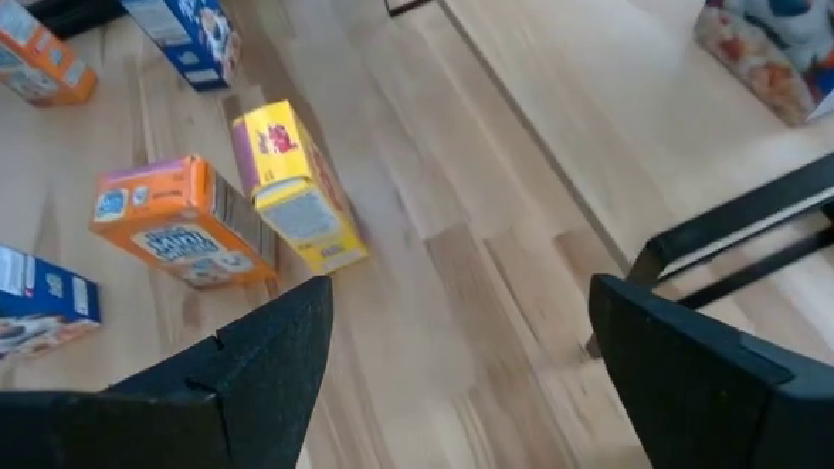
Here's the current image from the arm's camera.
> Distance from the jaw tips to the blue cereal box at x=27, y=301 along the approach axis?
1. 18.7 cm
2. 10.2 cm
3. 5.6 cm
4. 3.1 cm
1
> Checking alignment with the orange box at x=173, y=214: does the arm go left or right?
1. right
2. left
2
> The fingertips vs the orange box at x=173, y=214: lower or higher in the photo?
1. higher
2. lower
2
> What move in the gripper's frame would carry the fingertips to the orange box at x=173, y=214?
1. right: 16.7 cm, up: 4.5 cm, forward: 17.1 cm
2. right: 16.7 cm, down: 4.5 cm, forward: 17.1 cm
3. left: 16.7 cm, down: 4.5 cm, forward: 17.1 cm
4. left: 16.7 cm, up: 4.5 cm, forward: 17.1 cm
3
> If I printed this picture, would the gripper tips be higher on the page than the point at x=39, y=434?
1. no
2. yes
2
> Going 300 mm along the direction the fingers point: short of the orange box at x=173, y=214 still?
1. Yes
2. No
2
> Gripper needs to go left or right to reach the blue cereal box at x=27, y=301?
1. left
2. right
1
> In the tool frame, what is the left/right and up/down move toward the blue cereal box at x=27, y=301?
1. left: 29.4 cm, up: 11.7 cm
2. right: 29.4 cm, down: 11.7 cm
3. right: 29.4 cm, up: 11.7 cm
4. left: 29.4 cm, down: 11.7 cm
4
